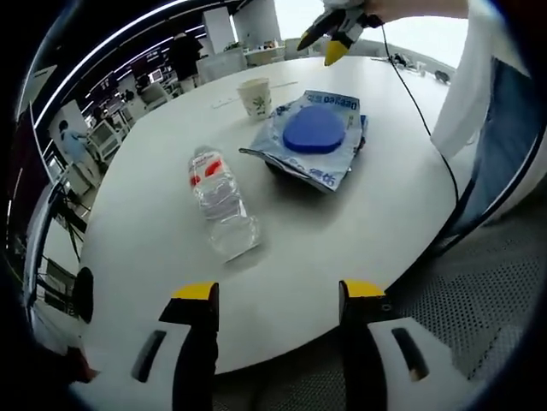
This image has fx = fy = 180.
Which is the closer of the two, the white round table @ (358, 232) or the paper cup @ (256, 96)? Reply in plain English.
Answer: Closer: the white round table
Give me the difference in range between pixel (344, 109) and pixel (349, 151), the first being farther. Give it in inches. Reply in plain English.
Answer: Looks like 2.1 inches.
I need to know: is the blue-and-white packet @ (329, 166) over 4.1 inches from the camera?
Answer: yes
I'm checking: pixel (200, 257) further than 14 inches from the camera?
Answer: no
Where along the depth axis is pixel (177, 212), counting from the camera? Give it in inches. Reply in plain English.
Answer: 9.0 inches or so.
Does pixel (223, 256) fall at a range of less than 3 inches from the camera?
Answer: no
